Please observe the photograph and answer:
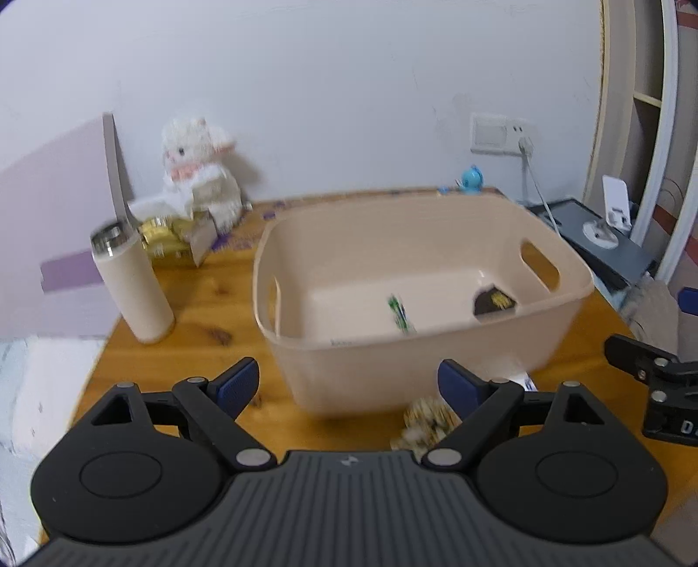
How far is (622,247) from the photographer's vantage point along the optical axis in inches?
21.40

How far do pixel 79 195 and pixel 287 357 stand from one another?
2.271ft

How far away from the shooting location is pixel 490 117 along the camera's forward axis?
0.60 meters

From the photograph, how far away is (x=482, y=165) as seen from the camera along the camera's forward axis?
676 millimetres

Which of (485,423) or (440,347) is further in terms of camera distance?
(440,347)

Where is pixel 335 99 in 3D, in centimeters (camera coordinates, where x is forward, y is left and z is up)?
(56.9, 2.5, 36.3)

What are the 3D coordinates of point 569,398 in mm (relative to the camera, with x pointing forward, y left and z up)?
(77, -67, -34)

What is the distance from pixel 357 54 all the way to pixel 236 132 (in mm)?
288

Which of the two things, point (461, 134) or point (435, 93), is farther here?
point (461, 134)

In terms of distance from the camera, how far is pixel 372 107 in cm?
58.4

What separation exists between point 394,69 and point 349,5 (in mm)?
162

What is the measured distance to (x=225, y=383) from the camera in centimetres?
11.0

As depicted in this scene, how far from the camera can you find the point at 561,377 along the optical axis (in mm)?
289

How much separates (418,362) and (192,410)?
176 millimetres

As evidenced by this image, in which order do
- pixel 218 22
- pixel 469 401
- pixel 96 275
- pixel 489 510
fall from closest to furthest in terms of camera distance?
pixel 489 510 < pixel 469 401 < pixel 218 22 < pixel 96 275

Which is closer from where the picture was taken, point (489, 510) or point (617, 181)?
point (489, 510)

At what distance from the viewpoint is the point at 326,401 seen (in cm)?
25.4

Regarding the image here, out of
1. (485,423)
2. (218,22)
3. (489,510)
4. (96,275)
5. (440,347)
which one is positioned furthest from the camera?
(96,275)

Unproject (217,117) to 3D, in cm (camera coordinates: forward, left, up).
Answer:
(56.0, 26.5, 33.7)

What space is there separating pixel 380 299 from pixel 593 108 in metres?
0.79

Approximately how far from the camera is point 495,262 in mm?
403

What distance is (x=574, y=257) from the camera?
262mm

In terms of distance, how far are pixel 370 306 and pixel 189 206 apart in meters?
0.34
